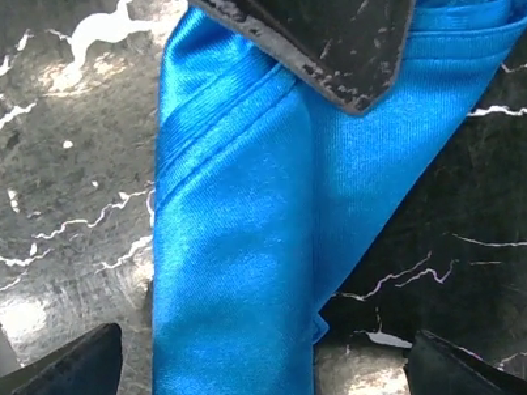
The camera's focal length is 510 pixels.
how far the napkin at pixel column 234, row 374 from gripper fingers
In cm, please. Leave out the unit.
2.1
